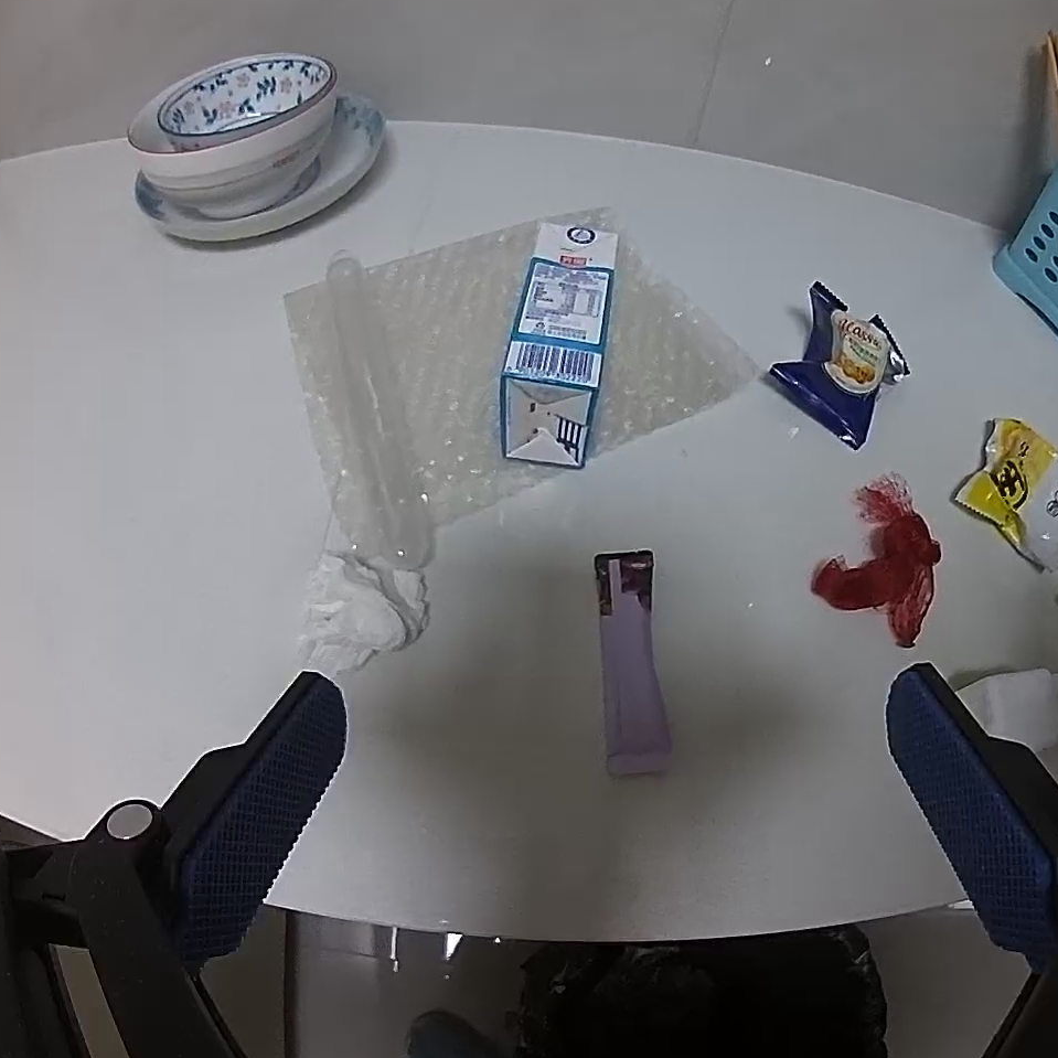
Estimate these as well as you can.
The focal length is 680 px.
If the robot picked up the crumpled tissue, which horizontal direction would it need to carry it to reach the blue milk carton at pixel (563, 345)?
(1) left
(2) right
(2)
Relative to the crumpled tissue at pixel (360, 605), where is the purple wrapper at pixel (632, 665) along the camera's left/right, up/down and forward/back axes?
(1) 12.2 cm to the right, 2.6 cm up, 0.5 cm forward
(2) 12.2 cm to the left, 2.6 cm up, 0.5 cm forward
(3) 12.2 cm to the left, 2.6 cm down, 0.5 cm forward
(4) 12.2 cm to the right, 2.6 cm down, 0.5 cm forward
(4)
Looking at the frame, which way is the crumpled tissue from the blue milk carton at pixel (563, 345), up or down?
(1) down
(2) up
(1)
